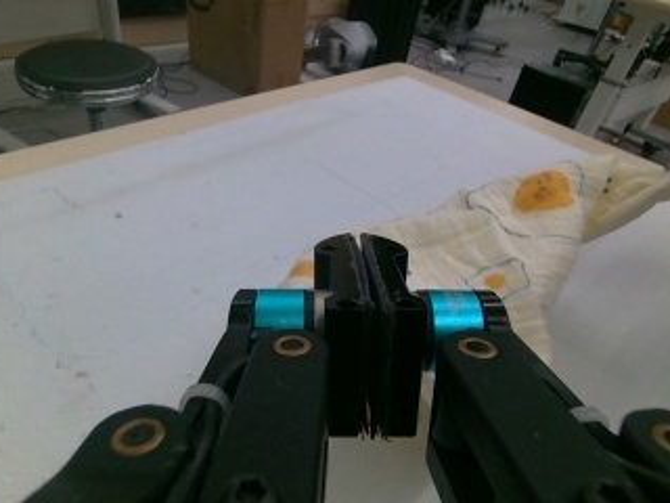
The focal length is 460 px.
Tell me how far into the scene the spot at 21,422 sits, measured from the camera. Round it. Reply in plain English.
Its depth is about 8 inches.
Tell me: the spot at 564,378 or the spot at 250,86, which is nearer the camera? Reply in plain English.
The spot at 564,378 sits closer.
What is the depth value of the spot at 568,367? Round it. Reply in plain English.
Maybe 12 inches.
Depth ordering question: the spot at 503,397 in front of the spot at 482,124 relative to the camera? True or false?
true
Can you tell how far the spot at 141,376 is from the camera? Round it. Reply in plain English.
Around 10 inches.
